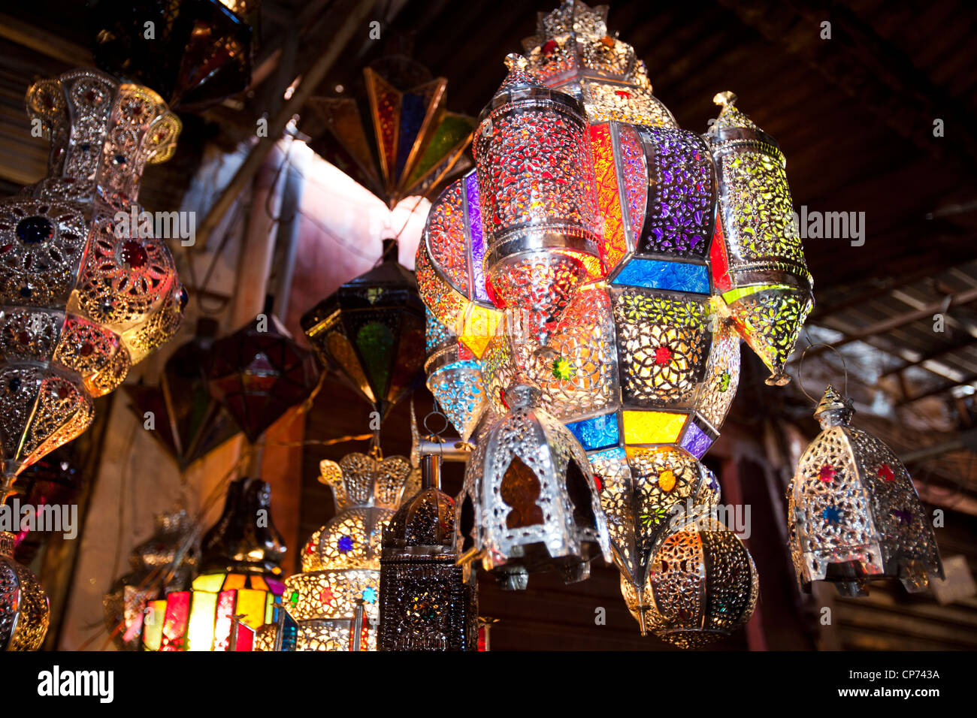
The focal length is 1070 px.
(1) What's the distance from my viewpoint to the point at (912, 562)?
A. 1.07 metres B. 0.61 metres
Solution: A
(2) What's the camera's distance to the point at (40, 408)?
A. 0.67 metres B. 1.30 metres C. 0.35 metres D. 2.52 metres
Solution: B
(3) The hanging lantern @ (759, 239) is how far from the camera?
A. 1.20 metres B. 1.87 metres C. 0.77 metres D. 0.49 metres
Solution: A
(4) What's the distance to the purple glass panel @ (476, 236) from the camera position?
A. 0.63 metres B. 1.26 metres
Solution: B
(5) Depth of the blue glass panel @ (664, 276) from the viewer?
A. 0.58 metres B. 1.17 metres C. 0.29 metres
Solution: B
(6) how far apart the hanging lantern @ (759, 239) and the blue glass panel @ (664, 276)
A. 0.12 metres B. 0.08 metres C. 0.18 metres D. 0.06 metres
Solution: A
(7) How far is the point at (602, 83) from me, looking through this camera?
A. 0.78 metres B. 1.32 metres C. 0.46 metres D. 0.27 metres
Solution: B
